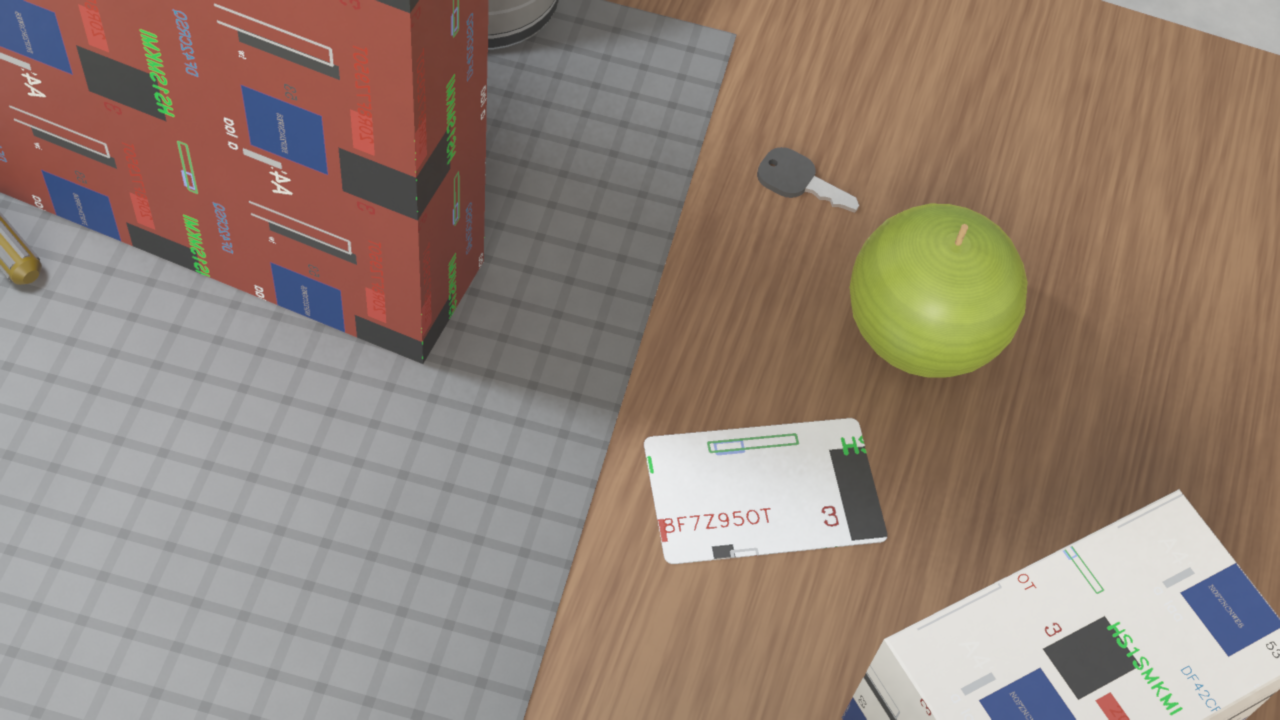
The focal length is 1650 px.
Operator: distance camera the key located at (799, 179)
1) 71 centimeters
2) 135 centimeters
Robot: 1
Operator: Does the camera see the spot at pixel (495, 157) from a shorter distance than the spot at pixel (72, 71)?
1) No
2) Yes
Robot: 1
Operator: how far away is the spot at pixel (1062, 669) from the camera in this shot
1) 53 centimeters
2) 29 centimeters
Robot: 1
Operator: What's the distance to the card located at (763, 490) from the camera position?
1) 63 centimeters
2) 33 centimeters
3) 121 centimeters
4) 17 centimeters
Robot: 1
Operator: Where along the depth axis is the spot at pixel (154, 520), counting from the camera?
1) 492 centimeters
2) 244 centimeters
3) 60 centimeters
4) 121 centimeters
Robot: 3
